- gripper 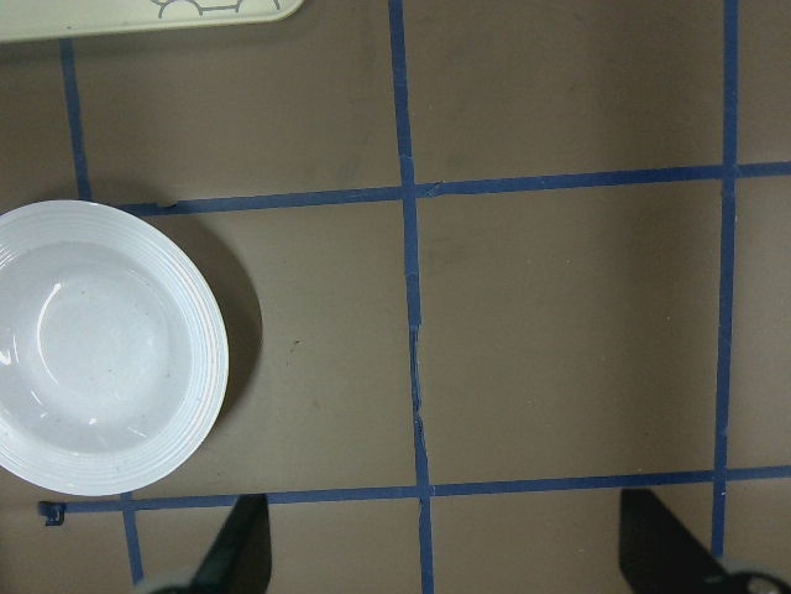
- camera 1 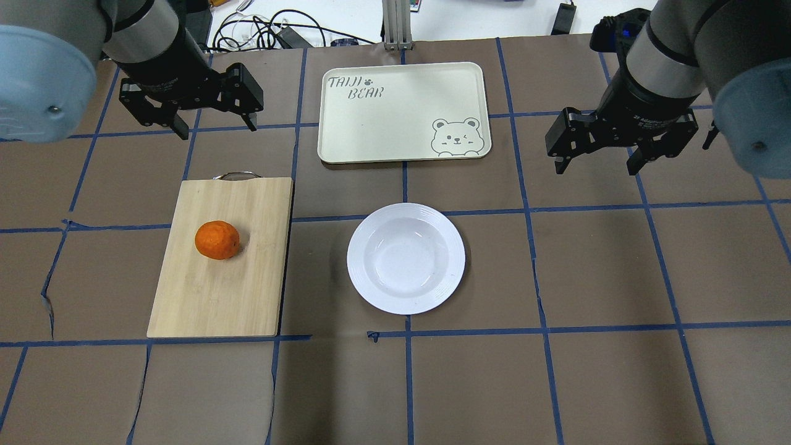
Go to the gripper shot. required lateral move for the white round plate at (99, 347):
left
